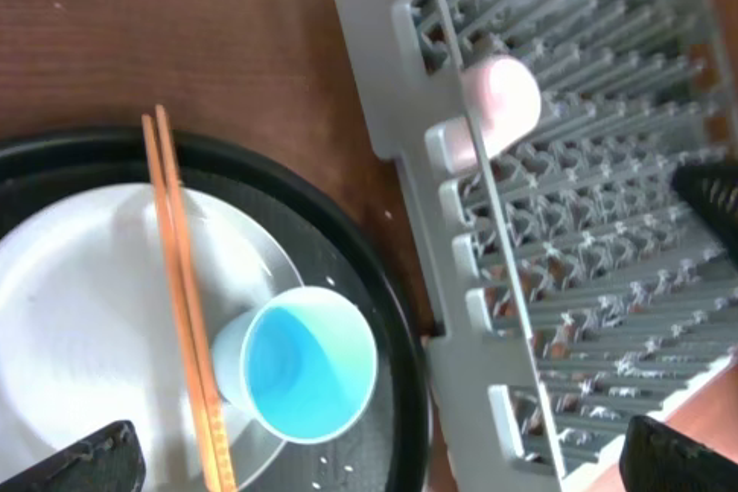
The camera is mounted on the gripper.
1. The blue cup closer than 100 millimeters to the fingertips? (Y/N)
N
